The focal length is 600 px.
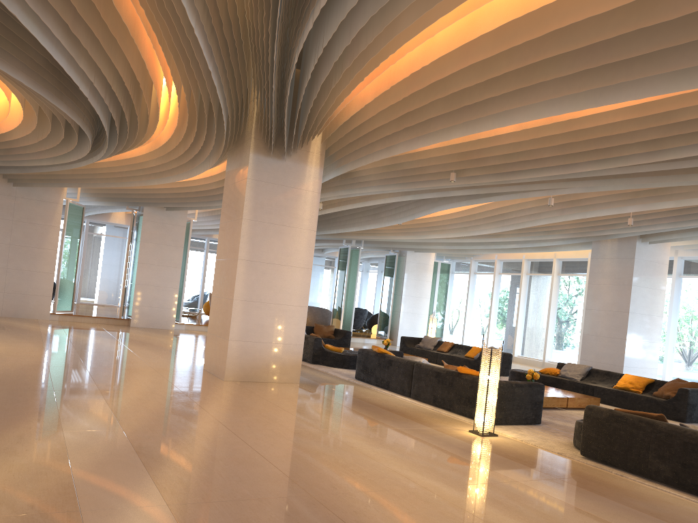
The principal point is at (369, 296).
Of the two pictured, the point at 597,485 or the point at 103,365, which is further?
the point at 103,365

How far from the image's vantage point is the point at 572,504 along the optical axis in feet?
15.8

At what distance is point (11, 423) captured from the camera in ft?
17.7

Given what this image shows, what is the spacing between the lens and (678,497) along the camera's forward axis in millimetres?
5367

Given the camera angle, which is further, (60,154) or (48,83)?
(60,154)

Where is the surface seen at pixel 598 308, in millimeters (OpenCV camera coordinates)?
(5498, 301, 14564)

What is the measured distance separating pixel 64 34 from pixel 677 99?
6.28 metres

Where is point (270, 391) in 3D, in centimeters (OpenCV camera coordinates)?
(-144, 137, 874)

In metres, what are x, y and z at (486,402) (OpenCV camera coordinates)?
(1.38, 1.26, 7.17)

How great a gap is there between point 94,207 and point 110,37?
52.1ft

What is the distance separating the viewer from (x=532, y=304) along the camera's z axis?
20.1m

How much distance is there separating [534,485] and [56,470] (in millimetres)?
3782

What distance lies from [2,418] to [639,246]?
42.3 ft

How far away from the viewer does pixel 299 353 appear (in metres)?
9.82

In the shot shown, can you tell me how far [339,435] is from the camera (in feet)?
20.8

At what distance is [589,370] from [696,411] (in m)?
2.70

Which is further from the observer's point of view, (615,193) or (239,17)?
(615,193)

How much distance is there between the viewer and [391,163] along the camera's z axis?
1035 centimetres

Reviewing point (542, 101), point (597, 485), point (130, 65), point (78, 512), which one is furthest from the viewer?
point (130, 65)

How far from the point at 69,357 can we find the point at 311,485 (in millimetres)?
6953

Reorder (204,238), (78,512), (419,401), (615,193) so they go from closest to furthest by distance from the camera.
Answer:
(78,512) < (419,401) < (615,193) < (204,238)

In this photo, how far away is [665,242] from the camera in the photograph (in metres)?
13.5

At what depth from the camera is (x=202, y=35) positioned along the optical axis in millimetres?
5305
